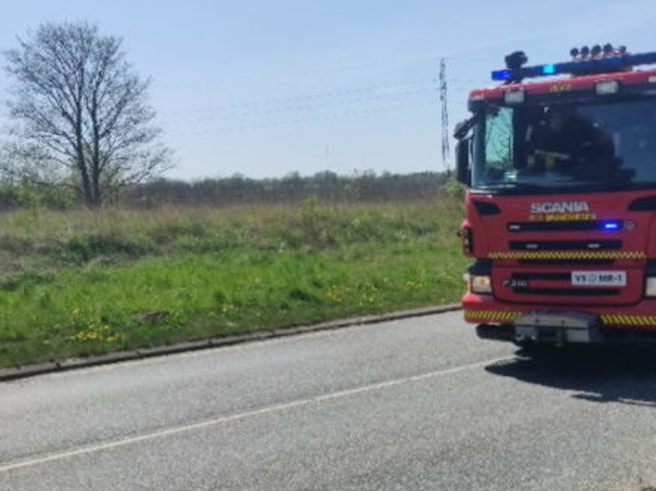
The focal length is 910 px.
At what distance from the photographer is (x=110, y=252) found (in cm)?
2165

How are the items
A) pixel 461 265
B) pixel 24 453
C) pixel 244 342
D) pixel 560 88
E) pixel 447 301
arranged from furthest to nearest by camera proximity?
1. pixel 461 265
2. pixel 447 301
3. pixel 244 342
4. pixel 560 88
5. pixel 24 453

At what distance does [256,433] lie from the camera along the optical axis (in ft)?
23.3

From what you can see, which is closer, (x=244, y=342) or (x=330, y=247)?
(x=244, y=342)

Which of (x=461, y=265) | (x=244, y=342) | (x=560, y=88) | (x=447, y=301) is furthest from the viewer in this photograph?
(x=461, y=265)

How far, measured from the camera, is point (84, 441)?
7241 millimetres

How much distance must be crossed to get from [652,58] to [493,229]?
2.24m

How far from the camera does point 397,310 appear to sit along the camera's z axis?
1456 cm

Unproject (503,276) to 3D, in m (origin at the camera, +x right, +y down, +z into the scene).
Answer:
(1.74, 0.30, 8.98)

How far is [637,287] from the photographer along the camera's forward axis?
816 cm

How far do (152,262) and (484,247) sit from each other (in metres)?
12.6

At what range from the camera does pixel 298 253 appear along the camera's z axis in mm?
22771

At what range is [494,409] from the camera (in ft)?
24.4

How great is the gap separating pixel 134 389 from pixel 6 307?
571 centimetres

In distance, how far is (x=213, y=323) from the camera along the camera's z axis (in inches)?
517

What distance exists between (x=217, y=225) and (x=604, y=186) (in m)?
18.1

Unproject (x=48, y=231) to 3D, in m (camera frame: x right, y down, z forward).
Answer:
(-6.55, -0.33, 21.81)

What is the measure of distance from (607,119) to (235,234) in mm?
17100

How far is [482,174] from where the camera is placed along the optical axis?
30.0ft

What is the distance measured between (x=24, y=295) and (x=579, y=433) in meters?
11.4

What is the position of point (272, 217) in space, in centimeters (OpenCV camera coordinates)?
(-156, -78, 2615)

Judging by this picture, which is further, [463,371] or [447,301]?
[447,301]

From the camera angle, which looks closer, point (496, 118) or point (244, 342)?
point (496, 118)
